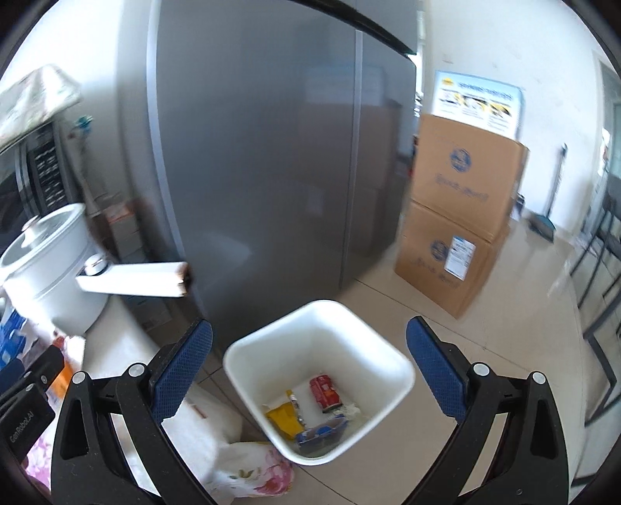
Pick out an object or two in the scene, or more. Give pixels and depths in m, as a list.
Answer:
- red can (325, 392): 0.456 m

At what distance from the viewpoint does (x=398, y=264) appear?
86.8 centimetres

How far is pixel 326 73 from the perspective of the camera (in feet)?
1.121

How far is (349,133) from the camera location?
46.5 centimetres

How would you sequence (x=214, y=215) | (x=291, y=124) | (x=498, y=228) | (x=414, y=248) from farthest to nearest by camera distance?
(x=414, y=248) → (x=498, y=228) → (x=291, y=124) → (x=214, y=215)

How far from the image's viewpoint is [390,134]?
610 millimetres

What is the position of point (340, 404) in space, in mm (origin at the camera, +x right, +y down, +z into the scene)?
(65, 329, 450)

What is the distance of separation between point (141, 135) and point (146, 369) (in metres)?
0.349

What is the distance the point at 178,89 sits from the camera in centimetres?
19.1

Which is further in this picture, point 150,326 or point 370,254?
point 370,254

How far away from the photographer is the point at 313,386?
47.6 cm

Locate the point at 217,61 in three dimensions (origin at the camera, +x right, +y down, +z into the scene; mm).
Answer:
(-113, -235, 204)

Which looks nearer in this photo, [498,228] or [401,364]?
[401,364]

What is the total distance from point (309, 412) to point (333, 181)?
516mm

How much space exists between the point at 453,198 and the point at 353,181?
1.061ft

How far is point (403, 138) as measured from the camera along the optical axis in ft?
2.258

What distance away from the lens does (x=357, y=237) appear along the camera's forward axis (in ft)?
2.270

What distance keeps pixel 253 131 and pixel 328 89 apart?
0.185 meters
